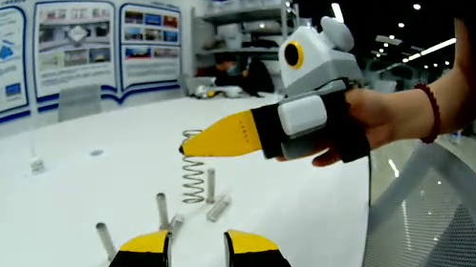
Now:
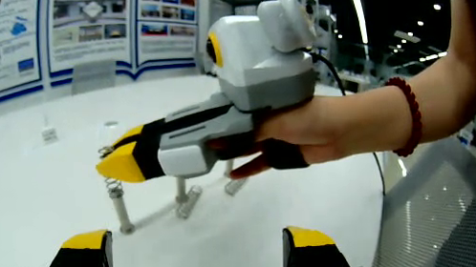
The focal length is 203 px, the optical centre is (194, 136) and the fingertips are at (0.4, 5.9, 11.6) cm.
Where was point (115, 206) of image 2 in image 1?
[101, 238]
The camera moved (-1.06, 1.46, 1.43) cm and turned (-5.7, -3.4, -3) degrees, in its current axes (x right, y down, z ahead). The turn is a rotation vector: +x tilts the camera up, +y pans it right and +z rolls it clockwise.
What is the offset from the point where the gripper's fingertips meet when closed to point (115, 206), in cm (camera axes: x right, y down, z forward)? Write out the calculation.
Match in image 1: (101, 238)
Lens distortion: too large to triangulate
Depth by eye ≈ 18.3 cm
Right of the camera ≈ -7.9 cm
Down from the camera ≈ 7.0 cm
Offset = (right, down, depth) − fingertips = (-7.9, 7.0, 18.3) − (0.4, 5.9, 11.6) = (-8.3, 1.1, 6.7) cm
Between the fingers? no
